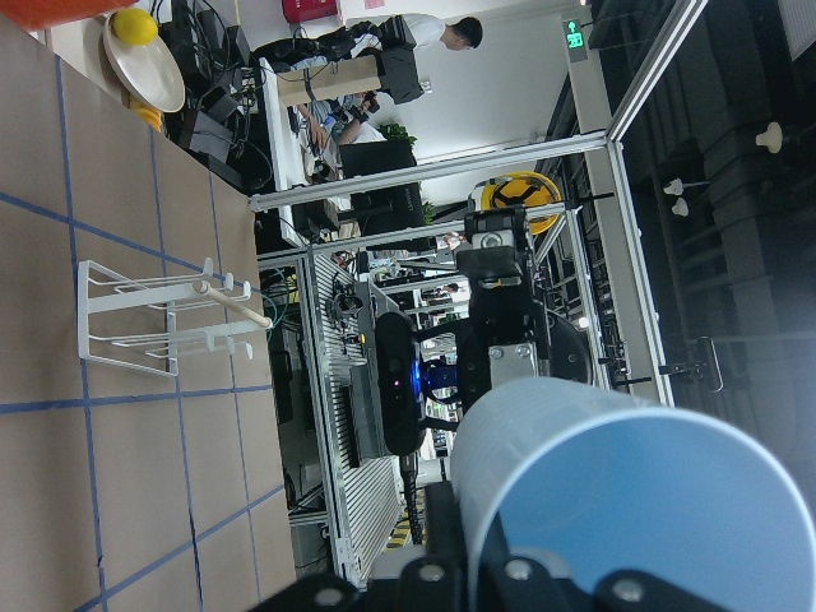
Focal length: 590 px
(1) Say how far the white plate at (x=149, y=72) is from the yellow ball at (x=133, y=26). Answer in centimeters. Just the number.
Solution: 9.3
